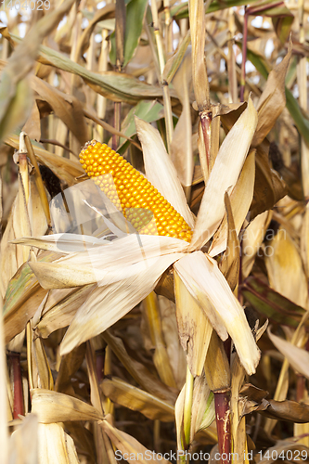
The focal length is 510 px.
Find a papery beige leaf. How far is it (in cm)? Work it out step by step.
Location: (224, 176)
Endpoints: (194, 249), (251, 102)
Size in the image = sqrt((251 - 194)**2 + (249 - 102)**2) = 158 px
Actual size ~ 17.2 cm
Distance from the camera = focal length * actual size / size in the image = 510 * 17.2 / 158 = 55.5 cm
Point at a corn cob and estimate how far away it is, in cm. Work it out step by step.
Location: (132, 193)
Endpoints: (83, 147), (188, 241)
Size in the image = sqrt((188 - 83)**2 + (241 - 147)**2) = 141 px
Actual size ~ 15.9 cm
Distance from the camera = focal length * actual size / size in the image = 510 * 15.9 / 141 = 57.5 cm
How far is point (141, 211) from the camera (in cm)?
56.9
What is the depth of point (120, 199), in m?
0.581
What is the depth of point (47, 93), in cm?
73.6
